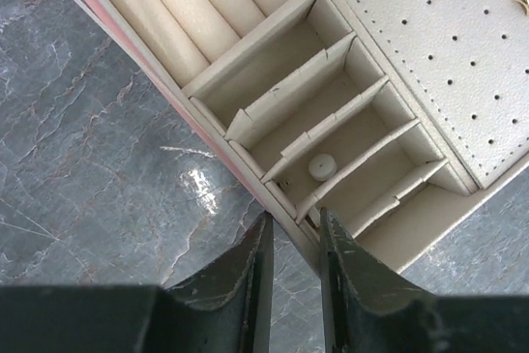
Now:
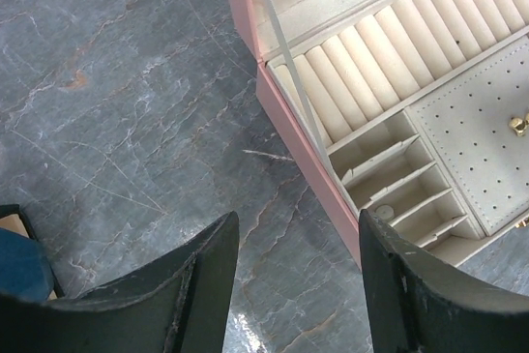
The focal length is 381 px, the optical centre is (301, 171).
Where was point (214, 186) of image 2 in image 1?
[122, 199]
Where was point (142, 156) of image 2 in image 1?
[11, 160]
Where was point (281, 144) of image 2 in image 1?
hidden
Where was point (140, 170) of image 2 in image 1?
[11, 181]
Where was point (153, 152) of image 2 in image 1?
[26, 154]
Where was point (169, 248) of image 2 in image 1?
[67, 284]
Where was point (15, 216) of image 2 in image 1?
out of view
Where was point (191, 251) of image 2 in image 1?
on the gripper
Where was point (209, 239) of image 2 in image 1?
on the gripper
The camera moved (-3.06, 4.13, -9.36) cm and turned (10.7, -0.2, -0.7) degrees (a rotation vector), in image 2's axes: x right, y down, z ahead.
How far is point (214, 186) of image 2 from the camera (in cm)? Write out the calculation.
Same point in image 1: (122, 199)
Lens distortion: small
With the camera's turn undone = (122, 199) rotated by (-10.7, 0.2, 0.7) degrees = (117, 270)
Shift in x = 117 − 214 = -97 px
Pixels from centre = 117 − 301 = -184 px
Depth = (focal length × move right − pixels from centre × move ahead) ÷ shift = (381 × (-3.06) − (-184) × (-9.36)) ÷ (-97) = (-1165.86 − 1722.24) ÷ (-97) = -2888.1 ÷ (-97) = 29.8 cm
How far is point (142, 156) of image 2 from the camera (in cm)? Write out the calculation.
Same point in image 1: (11, 160)
Lens distortion: small
With the camera's turn undone = (11, 160) rotated by (-10.7, 0.2, 0.7) degrees = (10, 228)
Shift in x = 10 − 142 = -132 px
Pixels from centre = 10 − 301 = -291 px
Depth = (focal length × move right − pixels from centre × move ahead) ÷ shift = (381 × (-3.06) − (-291) × (-9.36)) ÷ (-132) = (-1165.86 − 2723.76) ÷ (-132) = -3889.62 ÷ (-132) = 29.5 cm
